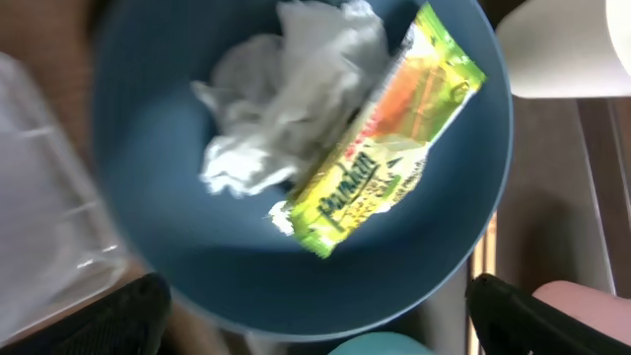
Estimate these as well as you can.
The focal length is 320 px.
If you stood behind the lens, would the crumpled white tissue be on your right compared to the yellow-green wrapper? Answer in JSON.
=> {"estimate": "no"}
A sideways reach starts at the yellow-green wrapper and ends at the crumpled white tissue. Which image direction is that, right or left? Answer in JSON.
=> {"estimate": "left"}
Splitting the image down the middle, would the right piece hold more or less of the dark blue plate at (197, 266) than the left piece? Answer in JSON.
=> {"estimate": "less"}
